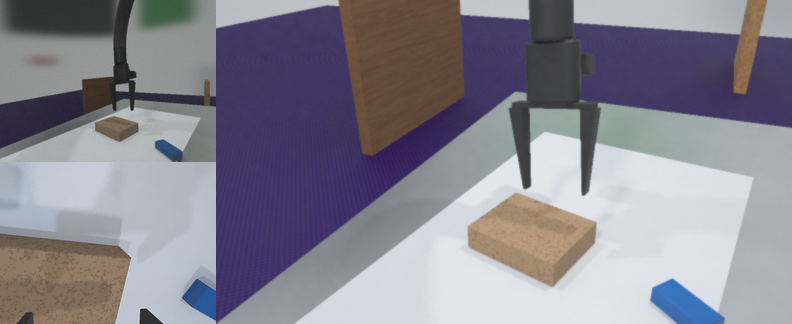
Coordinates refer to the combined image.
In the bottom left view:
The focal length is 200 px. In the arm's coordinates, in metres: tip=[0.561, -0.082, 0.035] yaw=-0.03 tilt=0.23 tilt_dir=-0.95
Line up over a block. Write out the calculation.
Block: pixel (209, 303)
Going straight down, the gripper lands at: (77, 287)
Error right in the picture ~ 0.139 m
Error up in the picture ~ -0.041 m
Picture right, in the arm's axes = (cos(yaw), sin(yaw)) = (cos(-0.03), sin(-0.03)) = (1.000, -0.030)
Picture up, in the arm's axes = (-sin(yaw), cos(yaw)) = (0.030, 1.000)
Move = error right * picture right + error up * picture up = 0.139 * (1.000, -0.030) + (-0.041) * (0.030, 1.000) = (0.138, -0.045) m
Target = tip + move = (0.561, -0.082) + (0.138, -0.045) = (0.699, -0.127) m
Length of the move = sqrt(0.138**2 + (-0.045)**2) = 0.145 m
Lined up already (within 0.02 m)? 0.145 >= 0.02, so no
